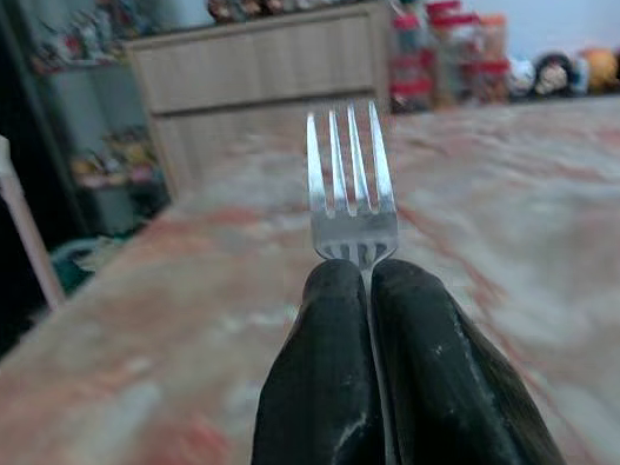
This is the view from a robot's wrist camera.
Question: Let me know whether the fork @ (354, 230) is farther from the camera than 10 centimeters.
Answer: yep

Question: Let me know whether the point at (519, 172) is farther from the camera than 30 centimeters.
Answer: yep

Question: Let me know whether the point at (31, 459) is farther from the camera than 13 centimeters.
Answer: yep

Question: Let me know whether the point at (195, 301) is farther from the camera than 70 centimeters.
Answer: nope

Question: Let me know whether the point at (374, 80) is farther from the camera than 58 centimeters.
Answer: yep

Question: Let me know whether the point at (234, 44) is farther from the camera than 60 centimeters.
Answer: yep

